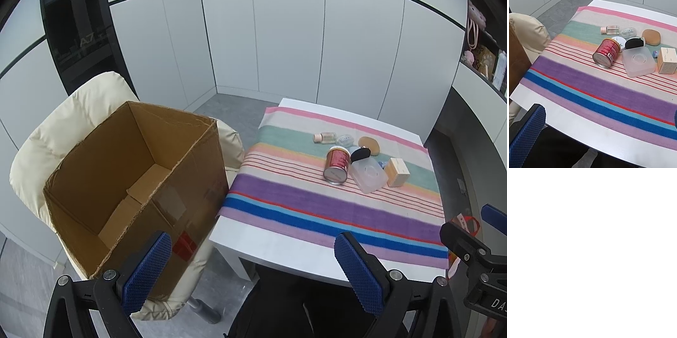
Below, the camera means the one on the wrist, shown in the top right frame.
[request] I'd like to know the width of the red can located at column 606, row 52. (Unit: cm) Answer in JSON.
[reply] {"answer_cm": 5.7}
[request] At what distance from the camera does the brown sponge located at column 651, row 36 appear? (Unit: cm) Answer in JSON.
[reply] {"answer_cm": 47.9}
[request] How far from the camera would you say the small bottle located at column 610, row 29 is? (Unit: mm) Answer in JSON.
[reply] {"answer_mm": 503}
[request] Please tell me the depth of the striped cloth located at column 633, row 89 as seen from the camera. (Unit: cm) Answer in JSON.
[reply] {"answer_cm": 38.2}
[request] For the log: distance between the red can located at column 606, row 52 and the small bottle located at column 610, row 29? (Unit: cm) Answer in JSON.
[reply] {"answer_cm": 13.7}
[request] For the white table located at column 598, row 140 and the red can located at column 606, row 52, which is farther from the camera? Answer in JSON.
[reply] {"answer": "red can"}
